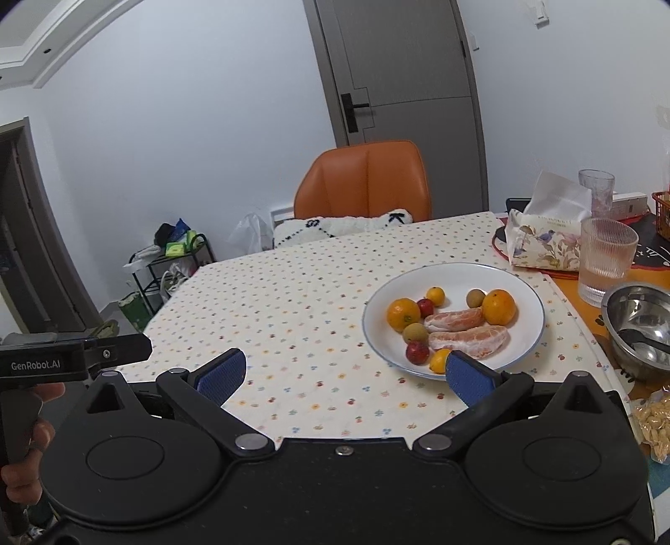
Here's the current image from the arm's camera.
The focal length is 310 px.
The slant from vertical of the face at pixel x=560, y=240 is 43 deg.
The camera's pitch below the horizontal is 27 deg.
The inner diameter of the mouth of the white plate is 0.19m.
